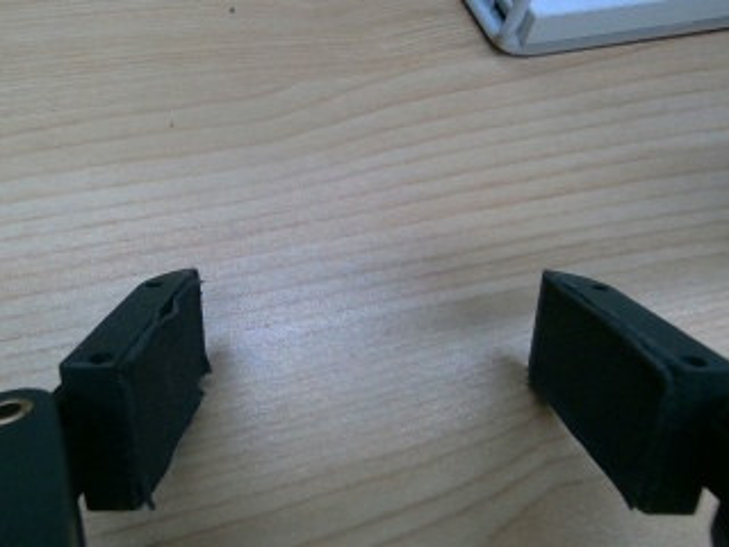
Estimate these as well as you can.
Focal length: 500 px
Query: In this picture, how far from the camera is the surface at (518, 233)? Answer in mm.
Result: 127 millimetres
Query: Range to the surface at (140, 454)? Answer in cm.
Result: 6.3 centimetres
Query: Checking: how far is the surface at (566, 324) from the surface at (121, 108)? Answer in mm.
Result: 131 millimetres
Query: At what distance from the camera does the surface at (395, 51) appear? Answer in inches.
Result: 6.2 inches
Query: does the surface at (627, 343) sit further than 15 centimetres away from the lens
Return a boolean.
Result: false
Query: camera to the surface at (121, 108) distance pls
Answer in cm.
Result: 13.9 centimetres
